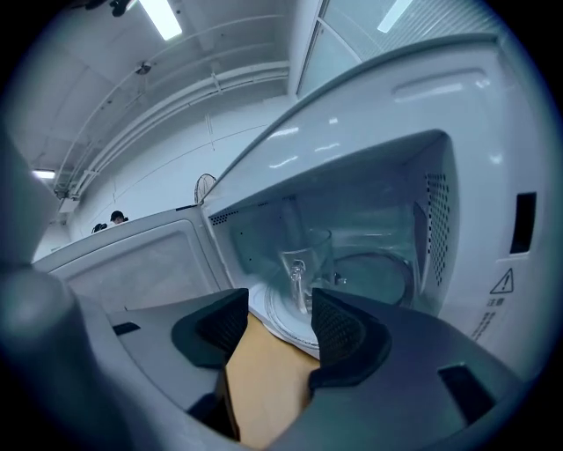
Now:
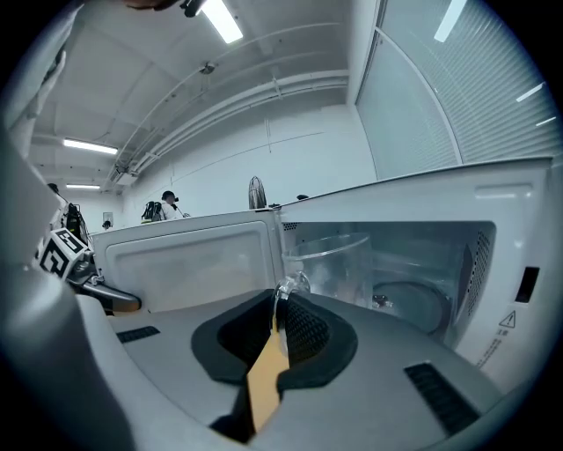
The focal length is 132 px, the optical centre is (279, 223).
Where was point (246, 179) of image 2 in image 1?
[192, 180]
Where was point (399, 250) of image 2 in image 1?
[345, 224]
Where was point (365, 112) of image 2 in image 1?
hidden
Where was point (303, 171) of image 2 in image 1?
hidden
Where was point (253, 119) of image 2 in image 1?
[194, 117]
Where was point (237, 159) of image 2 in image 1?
[180, 162]
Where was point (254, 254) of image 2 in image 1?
[185, 256]
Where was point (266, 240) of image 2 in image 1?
[196, 240]
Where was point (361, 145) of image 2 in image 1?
hidden
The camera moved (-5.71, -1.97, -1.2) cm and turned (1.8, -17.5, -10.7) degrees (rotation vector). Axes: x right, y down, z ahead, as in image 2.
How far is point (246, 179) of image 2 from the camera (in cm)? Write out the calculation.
In image 1: (192, 180)
Lens distortion: too large to triangulate
Depth ≈ 200.9 cm
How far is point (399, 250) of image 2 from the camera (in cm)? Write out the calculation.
In image 1: (345, 224)
Lens distortion: too large to triangulate
Depth ≈ 28.4 cm
